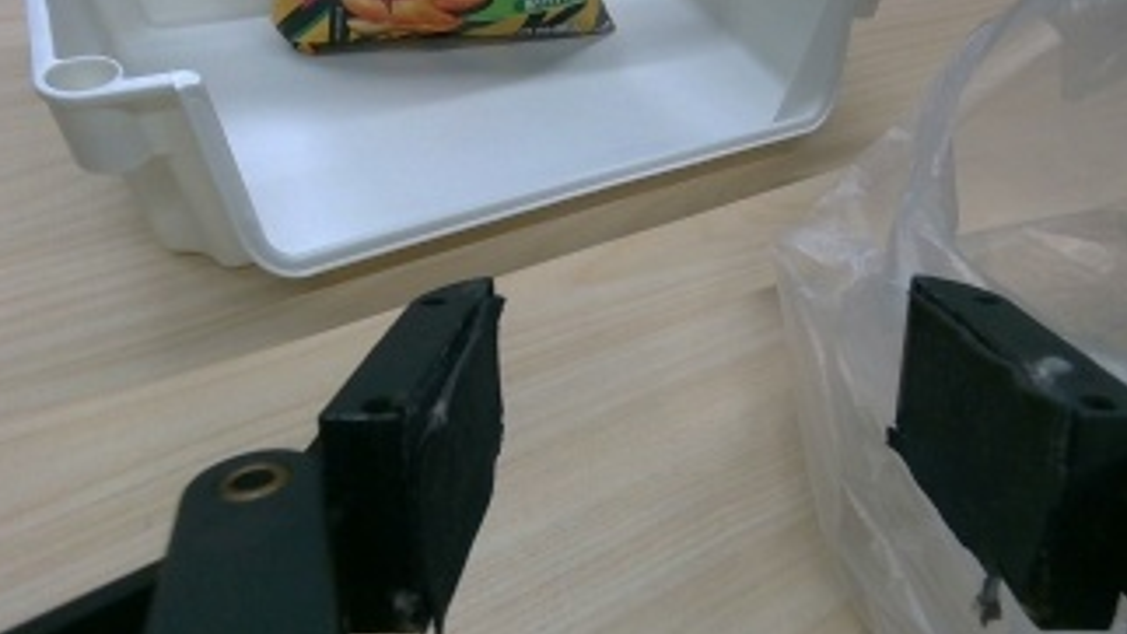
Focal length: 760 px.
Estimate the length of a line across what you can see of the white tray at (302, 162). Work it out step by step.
Physical size ≈ 26.4 cm
Edge pixels: (33, 66), (838, 66)
Apparent size = 838 - 33 = 805 px
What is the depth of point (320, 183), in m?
0.29
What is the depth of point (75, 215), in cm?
26.0
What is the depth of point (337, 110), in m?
0.32
